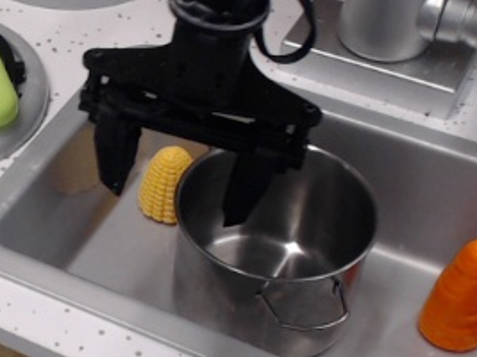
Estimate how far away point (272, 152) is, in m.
0.460
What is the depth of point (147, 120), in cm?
47.8
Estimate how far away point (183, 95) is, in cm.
45.4
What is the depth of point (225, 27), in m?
0.415
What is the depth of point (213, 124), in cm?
47.3
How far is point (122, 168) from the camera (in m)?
0.492
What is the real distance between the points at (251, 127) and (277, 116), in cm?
2.3
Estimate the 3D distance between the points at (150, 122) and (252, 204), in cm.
5.8
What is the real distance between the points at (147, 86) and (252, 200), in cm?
7.1
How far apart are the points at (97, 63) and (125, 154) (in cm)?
4.7
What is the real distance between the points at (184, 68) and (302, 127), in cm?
5.8
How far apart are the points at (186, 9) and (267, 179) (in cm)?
8.9
